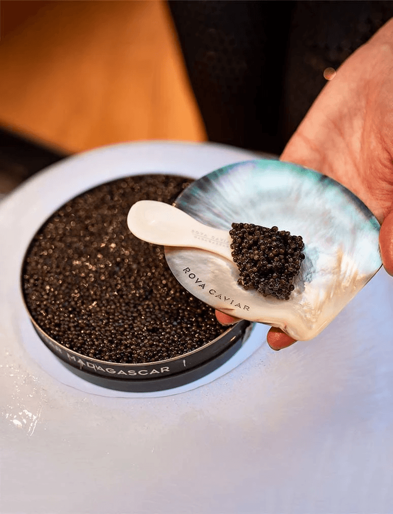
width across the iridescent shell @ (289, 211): 113 millimetres
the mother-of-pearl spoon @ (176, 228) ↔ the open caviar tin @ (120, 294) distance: 52 millimetres
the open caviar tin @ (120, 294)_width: 120 millimetres
